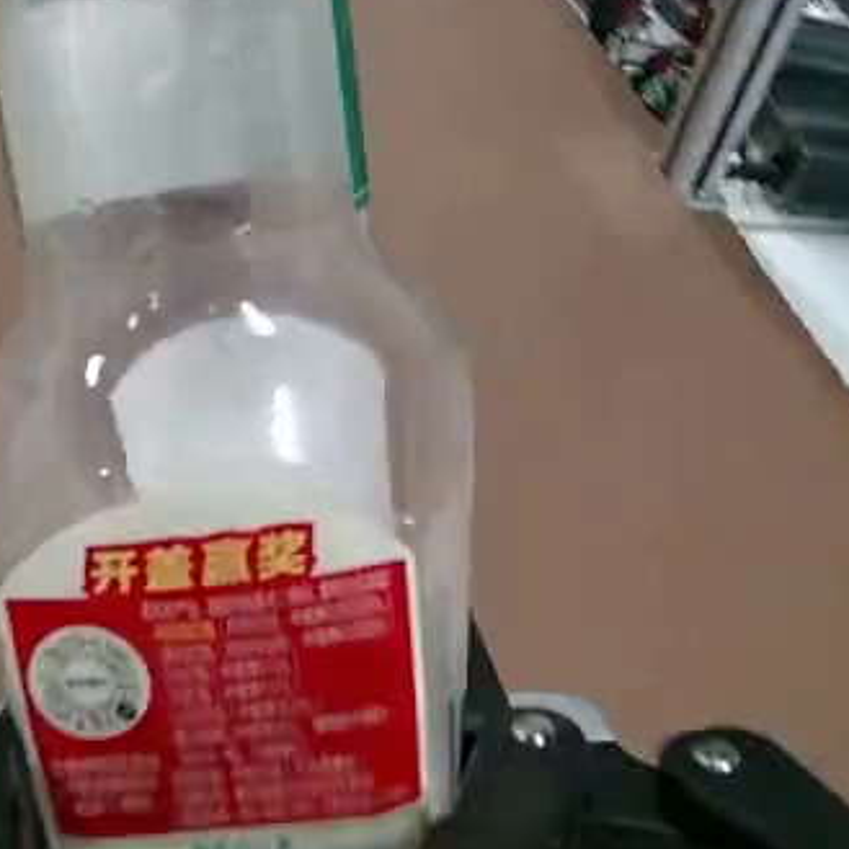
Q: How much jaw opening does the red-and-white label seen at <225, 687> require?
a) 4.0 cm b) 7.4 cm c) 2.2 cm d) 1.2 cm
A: a)
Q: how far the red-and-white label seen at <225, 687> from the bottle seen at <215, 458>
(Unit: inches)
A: 0.9 in
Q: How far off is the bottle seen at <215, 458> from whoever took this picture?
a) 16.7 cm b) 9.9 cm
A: b)
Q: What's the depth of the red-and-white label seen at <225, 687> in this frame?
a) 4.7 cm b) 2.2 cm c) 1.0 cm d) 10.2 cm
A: d)
